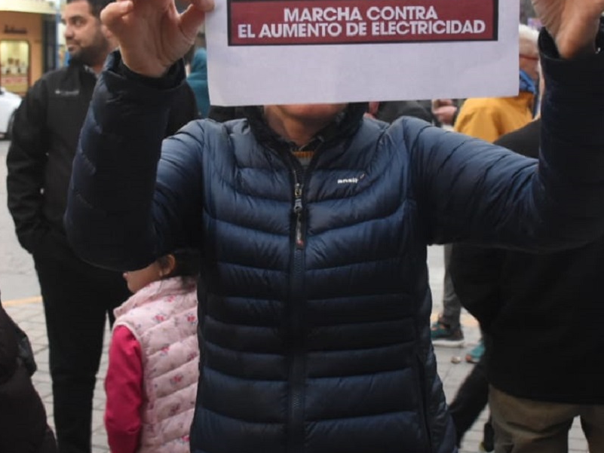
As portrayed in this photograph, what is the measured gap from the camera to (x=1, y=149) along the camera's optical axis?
23.7 m

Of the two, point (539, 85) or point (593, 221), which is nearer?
point (593, 221)

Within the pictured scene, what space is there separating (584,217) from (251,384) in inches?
29.6

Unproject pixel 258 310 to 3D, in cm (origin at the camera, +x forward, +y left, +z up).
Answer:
(215, 9, -17)

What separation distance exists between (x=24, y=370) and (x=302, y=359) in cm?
71

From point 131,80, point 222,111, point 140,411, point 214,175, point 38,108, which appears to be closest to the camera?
point 131,80

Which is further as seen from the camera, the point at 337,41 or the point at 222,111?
the point at 222,111

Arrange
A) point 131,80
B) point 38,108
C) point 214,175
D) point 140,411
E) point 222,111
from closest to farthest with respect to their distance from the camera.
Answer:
point 131,80 → point 214,175 → point 140,411 → point 38,108 → point 222,111

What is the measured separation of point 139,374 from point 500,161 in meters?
1.44

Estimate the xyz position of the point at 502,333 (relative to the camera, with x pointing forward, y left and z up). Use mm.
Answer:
(3398, -652, -346)

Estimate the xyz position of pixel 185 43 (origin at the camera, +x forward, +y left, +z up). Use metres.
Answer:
(1.94, 0.22, 0.35)

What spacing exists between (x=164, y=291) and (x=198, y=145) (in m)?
1.00

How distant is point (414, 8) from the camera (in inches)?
82.0

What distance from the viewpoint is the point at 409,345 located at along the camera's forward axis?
219cm

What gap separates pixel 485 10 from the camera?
208cm

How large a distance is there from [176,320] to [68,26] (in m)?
2.02

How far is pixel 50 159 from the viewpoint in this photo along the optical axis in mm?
4552

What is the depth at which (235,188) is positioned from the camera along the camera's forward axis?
2213 mm

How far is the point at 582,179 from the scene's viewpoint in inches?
78.5

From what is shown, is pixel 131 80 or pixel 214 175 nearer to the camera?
pixel 131 80

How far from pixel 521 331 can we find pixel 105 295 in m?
2.00

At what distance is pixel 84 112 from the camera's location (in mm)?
4431

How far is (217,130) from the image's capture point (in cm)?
233
